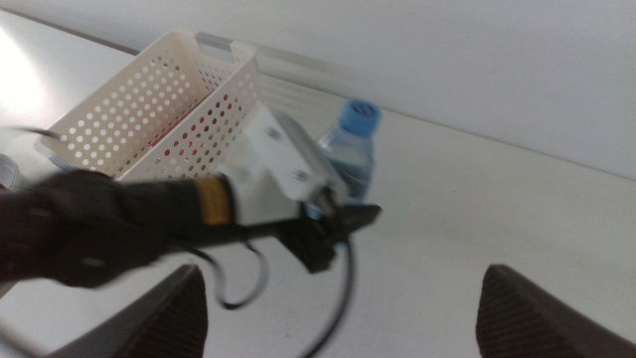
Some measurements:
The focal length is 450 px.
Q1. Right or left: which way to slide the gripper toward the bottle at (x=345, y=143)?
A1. Right

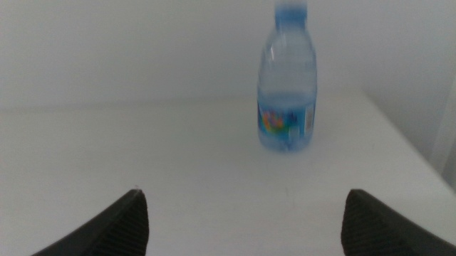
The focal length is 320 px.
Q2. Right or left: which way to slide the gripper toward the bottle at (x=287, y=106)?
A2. Right

